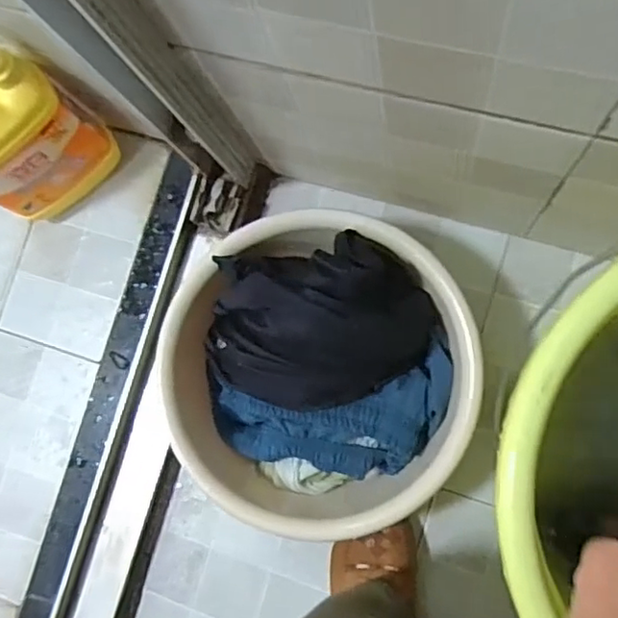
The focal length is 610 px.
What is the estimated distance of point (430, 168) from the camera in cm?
59.3

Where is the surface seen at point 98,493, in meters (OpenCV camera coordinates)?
(-0.237, 0.208, 0.685)

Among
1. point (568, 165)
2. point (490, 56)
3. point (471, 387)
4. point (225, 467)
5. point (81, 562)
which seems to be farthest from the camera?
point (81, 562)

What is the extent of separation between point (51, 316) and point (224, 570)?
0.370 metres

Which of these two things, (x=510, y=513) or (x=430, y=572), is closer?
(x=510, y=513)

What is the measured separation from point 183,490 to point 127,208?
0.351m

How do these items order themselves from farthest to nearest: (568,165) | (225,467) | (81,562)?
(81,562), (225,467), (568,165)

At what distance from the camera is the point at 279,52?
1.423ft

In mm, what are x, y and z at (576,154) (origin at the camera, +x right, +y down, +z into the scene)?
(195, -113, 443)

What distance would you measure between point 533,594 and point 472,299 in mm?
392

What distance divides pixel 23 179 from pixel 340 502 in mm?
480

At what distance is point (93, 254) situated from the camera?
752 millimetres

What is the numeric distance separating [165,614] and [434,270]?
1.673ft

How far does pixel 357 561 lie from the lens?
646mm

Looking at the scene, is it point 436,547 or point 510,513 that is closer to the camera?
point 510,513

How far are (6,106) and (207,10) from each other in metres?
0.282

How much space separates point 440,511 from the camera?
2.204ft

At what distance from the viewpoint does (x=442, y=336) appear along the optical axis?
0.621 metres

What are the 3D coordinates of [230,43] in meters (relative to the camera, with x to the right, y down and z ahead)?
(-0.057, -0.190, 0.439)

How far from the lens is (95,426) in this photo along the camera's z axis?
72.6 centimetres

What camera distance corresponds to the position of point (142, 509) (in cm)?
71.1

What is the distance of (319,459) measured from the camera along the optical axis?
623 mm
